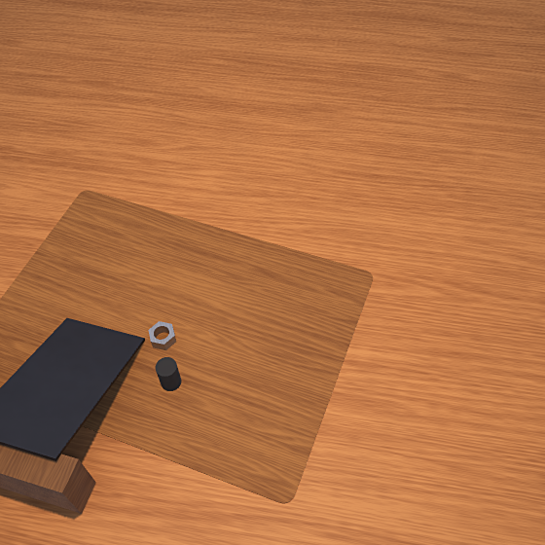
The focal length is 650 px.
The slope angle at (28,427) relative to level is 22°.
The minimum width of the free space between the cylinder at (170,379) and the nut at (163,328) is 0.027 m.
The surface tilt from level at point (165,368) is 0°.
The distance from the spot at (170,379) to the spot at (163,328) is 0.073 m.
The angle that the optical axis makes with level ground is 54°.
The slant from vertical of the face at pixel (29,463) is 90°.
